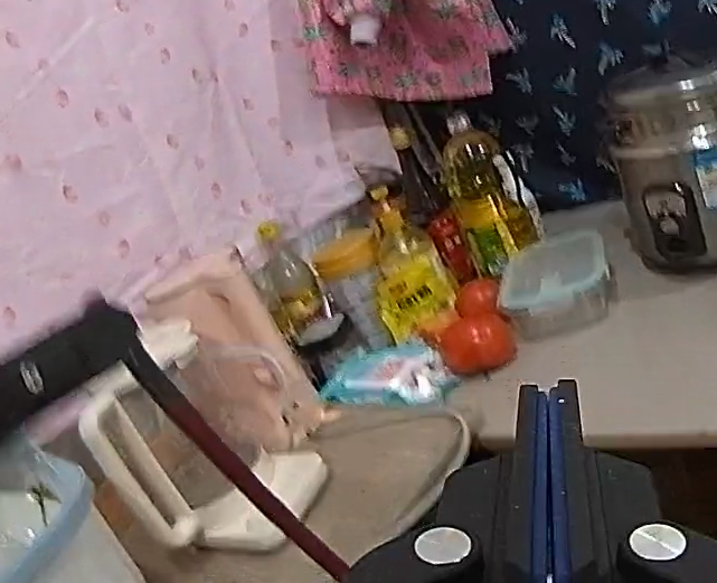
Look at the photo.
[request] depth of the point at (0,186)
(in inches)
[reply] 29.9 inches.
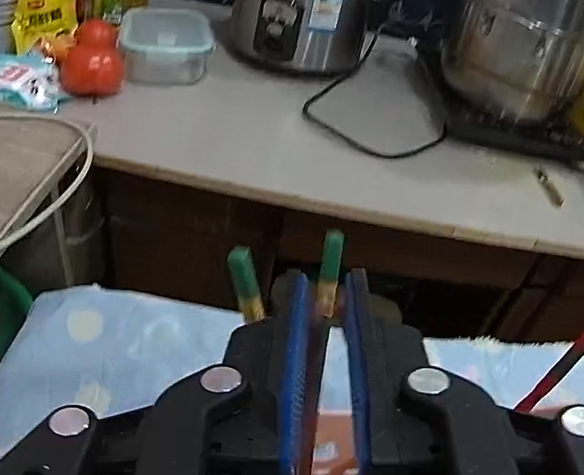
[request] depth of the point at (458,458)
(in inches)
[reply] 2.6 inches.
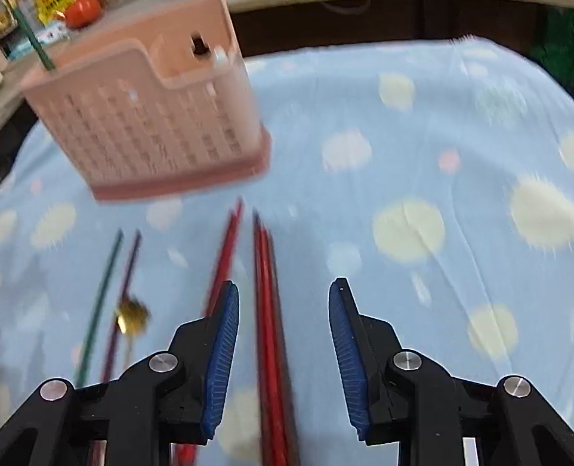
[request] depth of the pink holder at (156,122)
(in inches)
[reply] 10.2 inches.
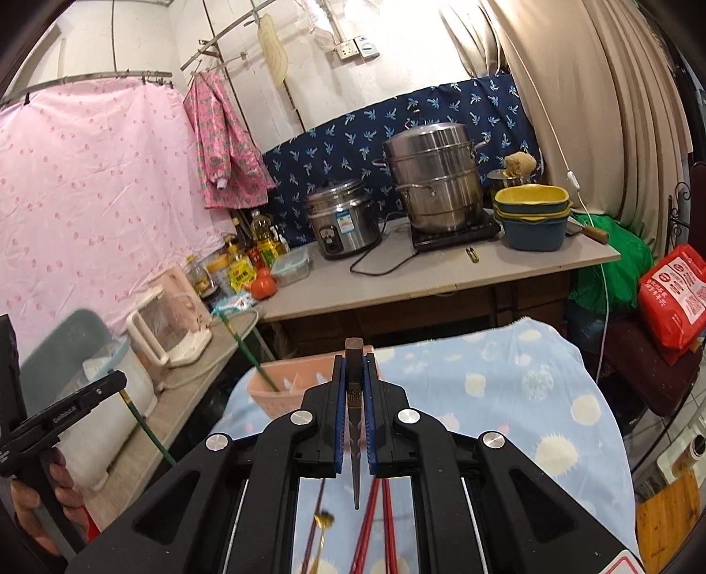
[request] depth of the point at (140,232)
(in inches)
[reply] 29.5 inches.
